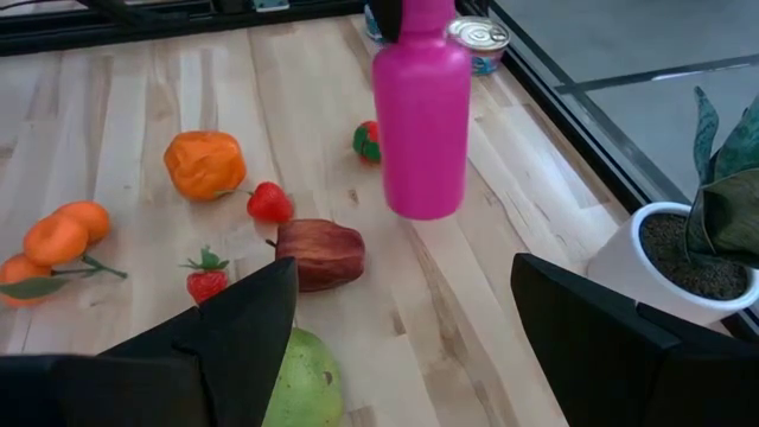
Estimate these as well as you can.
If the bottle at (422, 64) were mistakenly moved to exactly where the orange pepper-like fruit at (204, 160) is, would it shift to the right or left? left
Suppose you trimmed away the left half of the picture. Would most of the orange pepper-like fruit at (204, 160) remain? no
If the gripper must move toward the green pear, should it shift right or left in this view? left
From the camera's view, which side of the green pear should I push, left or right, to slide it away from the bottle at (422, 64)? right
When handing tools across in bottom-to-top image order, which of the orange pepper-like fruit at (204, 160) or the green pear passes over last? the orange pepper-like fruit
